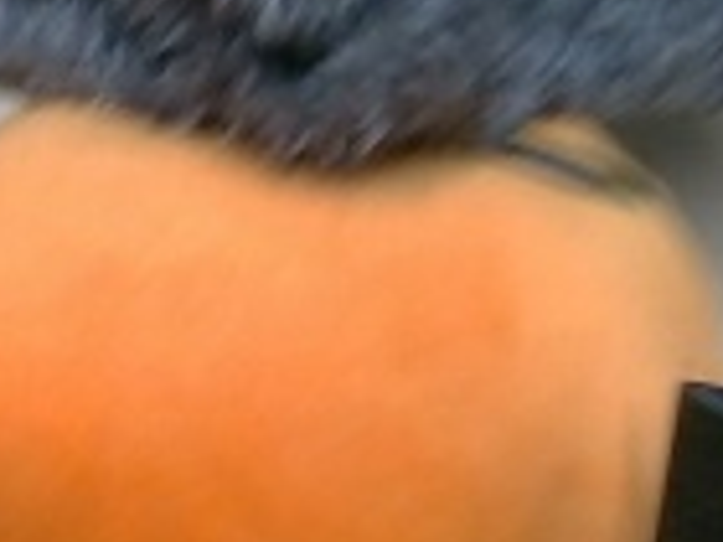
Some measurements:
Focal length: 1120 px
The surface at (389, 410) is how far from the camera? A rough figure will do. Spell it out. ten centimetres
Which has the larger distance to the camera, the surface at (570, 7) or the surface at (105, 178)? the surface at (570, 7)
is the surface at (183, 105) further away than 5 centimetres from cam yep
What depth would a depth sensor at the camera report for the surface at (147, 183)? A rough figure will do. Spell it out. thirteen centimetres
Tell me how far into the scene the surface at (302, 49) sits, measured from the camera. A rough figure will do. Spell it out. twelve centimetres
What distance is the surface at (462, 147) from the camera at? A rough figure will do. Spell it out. thirteen centimetres
